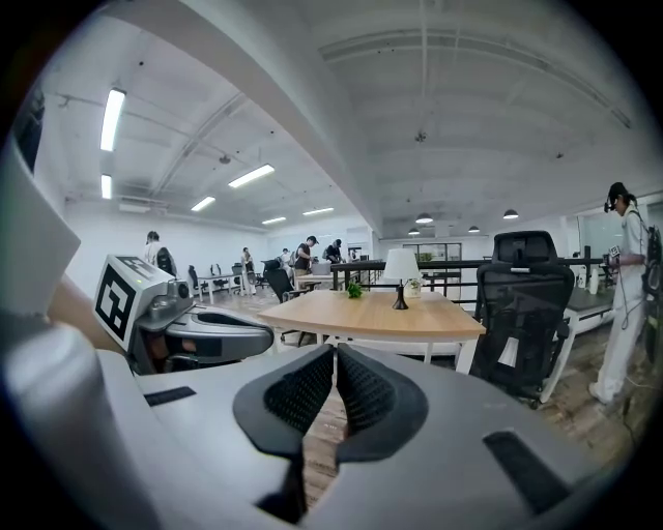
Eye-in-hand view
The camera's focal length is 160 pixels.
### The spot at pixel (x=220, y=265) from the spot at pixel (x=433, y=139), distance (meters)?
8.34

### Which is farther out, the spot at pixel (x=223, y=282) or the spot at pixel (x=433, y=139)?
spot at pixel (x=223, y=282)

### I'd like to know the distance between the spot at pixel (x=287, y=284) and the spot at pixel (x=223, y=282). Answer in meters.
5.29

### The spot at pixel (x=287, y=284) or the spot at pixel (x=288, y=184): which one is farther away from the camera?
spot at pixel (x=288, y=184)

